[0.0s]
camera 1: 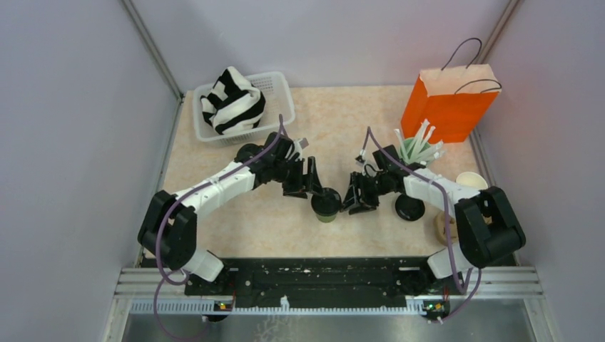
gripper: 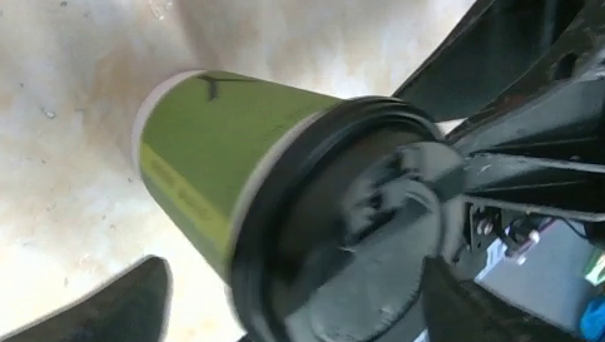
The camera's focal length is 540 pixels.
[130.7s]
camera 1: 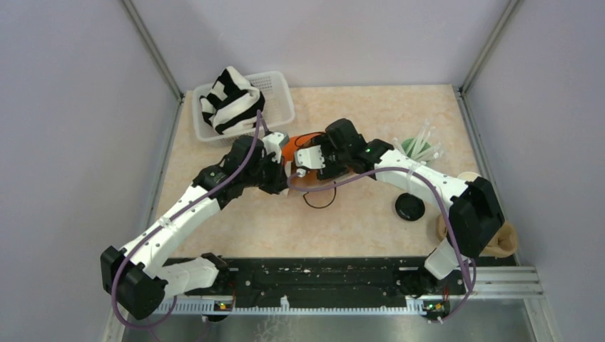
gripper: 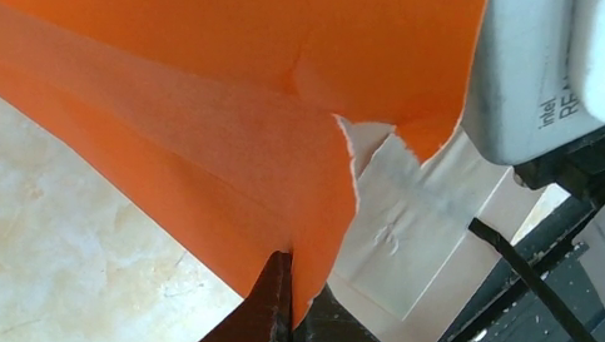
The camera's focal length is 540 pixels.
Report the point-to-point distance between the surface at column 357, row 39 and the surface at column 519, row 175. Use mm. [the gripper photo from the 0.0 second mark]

133 mm

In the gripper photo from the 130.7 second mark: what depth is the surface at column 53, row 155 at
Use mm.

290 mm

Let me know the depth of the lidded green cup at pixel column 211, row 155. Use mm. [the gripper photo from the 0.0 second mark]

174 mm

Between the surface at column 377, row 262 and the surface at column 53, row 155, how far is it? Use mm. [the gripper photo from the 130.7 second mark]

205 mm

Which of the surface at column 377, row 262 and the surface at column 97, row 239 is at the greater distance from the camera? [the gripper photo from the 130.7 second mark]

the surface at column 377, row 262

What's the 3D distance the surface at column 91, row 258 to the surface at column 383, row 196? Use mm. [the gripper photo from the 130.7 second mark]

179 mm

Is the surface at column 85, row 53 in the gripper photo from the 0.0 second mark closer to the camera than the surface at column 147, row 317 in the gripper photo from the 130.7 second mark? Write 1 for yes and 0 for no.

1

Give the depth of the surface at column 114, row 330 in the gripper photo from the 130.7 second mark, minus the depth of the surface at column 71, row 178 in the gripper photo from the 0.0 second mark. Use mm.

84 mm

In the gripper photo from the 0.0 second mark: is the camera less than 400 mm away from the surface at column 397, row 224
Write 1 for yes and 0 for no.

1

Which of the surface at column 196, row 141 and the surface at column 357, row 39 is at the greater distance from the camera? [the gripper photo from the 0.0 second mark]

the surface at column 357, row 39

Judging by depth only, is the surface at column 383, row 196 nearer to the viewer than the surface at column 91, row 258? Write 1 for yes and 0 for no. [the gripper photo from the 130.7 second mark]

0

